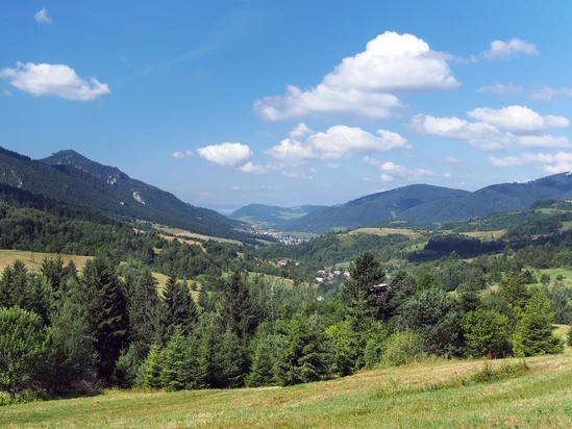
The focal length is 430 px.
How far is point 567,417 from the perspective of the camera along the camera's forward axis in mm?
14485

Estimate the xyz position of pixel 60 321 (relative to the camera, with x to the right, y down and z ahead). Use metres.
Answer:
(-30.85, 14.67, 58.86)

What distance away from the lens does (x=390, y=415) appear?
19385 mm

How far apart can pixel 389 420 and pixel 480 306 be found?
5614 centimetres

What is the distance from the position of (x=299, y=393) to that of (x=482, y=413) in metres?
20.5

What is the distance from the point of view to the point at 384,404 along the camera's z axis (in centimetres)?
2343

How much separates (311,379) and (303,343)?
3973 mm

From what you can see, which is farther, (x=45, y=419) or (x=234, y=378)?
(x=234, y=378)

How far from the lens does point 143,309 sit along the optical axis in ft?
255

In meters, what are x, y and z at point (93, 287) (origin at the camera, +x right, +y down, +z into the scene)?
(-31.09, 11.88, 69.24)

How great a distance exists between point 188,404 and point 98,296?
130ft

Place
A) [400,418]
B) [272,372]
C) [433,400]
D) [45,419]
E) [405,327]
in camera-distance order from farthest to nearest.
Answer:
[405,327]
[272,372]
[45,419]
[433,400]
[400,418]

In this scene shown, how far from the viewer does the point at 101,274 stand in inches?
2785

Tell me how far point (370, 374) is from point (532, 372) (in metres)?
17.7

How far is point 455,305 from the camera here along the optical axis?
65523mm

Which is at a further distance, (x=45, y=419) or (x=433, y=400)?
(x=45, y=419)

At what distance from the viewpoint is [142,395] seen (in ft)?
154

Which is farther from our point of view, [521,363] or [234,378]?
[234,378]

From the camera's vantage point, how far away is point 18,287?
62296 millimetres

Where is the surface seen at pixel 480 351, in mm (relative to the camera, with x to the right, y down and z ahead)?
(27965, 19689, 61388)

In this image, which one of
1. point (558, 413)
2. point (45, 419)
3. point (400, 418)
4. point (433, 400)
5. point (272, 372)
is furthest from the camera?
point (272, 372)

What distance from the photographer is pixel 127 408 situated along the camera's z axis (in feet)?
114

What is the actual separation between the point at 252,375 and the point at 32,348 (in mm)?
26122
